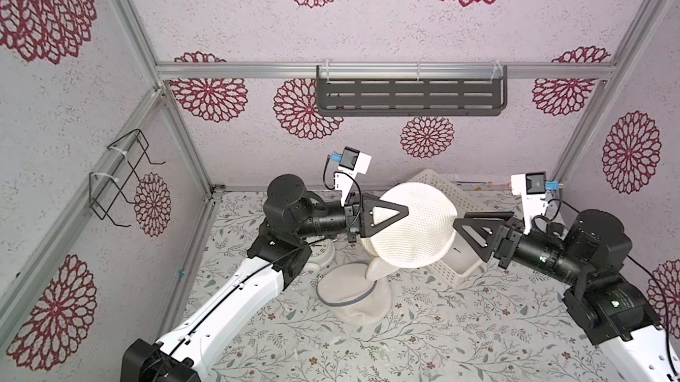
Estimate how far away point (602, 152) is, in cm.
104.8
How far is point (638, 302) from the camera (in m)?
0.472
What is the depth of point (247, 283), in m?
0.515
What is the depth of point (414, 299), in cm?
97.6
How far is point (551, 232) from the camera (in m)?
0.529
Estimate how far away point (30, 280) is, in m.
0.583
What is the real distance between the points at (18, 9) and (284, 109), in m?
0.577
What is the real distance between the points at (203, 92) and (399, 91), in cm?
53.7
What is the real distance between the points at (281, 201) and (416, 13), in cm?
62.3
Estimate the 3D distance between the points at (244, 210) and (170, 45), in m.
0.495
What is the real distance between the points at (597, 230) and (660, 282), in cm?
55.6
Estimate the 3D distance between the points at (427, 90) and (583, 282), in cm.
64.0
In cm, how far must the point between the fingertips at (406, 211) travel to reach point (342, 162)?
13.5
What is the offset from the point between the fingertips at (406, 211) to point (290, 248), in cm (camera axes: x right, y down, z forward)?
-18.8, 5.9, -4.1
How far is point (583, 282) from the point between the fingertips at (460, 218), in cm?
20.2
